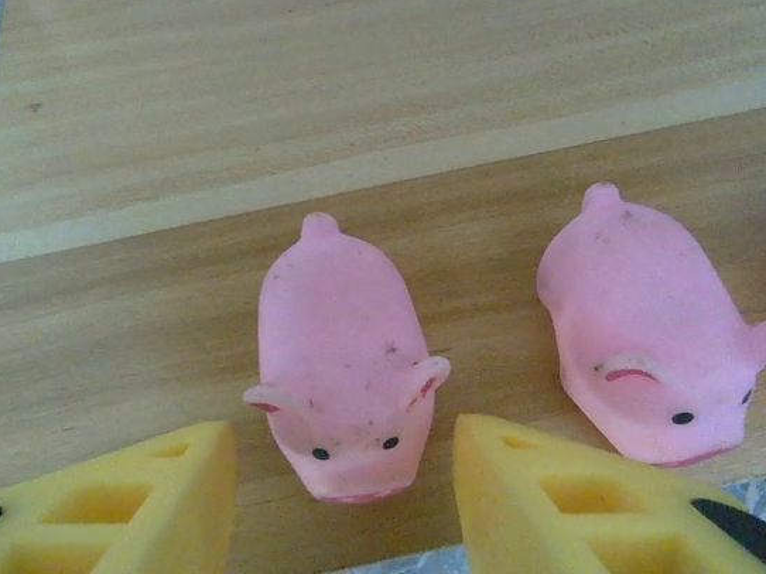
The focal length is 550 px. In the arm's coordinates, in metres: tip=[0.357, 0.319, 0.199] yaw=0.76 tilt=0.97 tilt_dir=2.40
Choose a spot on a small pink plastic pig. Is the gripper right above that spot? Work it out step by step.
Small pink plastic pig: pixel (337, 334)
Spot straight below the gripper: (344, 444)
Error right in the image ≈ 0.000 m
Error up in the image ≈ 0.015 m
Image right, in the arm's axes = (cos(yaw), sin(yaw)) = (cos(0.76), sin(0.76)) = (0.725, 0.689)
Image up, in the arm's axes = (-sin(yaw), cos(yaw)) = (-0.689, 0.725)
Move = error right × image right + error up × image up = 0.000 × (0.725, 0.689) + 0.015 × (-0.689, 0.725) = (-0.010, 0.011) m
Target = tip + move = (0.357, 0.319) + (-0.010, 0.011) = (0.347, 0.330) m
Distance to move = √((-0.010)² + 0.011²) = 0.015 m
Lined up (within 0.02 m)? 0.015 < 0.02, so yes
